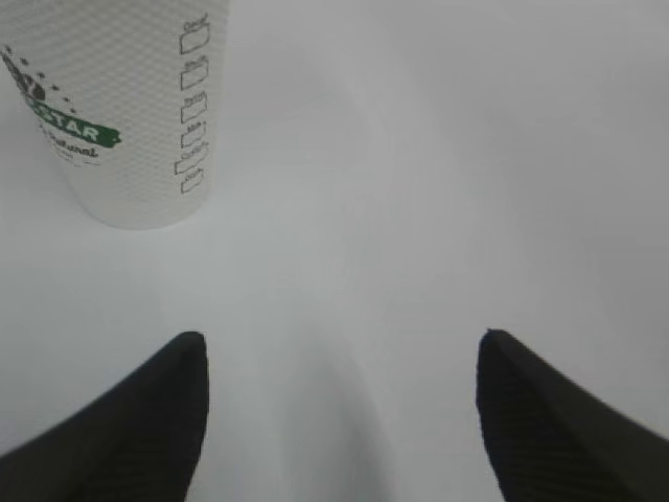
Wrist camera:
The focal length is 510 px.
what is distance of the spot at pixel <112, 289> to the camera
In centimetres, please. The camera is 19.8 centimetres from the spot at pixel <112, 289>.
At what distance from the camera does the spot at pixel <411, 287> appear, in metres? Close to 0.212 metres.
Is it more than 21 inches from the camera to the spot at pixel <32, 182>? no
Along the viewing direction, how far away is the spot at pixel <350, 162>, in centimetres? It's 25.7 centimetres away.
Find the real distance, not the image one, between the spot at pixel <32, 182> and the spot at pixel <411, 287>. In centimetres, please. Roughly 17.0 centimetres.
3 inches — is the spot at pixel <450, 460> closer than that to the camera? no
